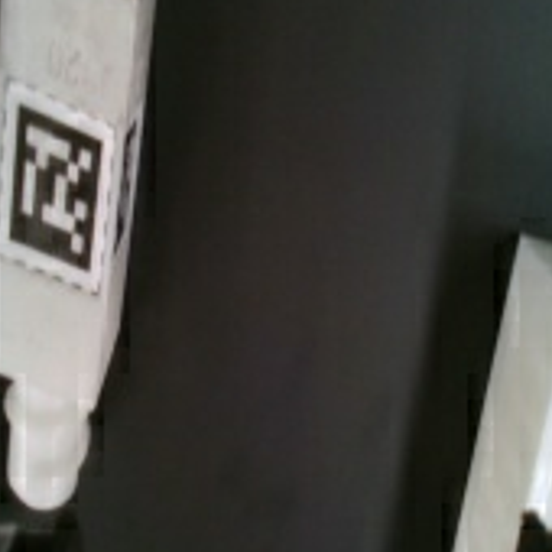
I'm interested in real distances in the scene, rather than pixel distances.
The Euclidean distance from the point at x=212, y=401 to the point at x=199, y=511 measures 2.5 cm.
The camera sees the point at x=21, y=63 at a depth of 12.1 cm.
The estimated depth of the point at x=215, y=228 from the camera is 16.1 cm.
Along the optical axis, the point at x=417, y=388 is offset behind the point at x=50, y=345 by 4.0 cm.
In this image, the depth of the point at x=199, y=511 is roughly 18.0 cm.
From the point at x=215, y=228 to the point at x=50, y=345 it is 5.2 cm.
